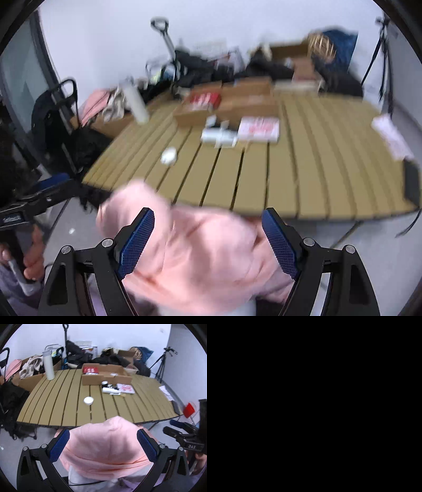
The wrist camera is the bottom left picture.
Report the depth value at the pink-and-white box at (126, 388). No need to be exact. 46 centimetres
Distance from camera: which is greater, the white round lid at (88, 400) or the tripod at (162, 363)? The tripod
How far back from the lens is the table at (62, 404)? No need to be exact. 33 centimetres
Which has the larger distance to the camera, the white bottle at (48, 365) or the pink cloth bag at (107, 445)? The white bottle
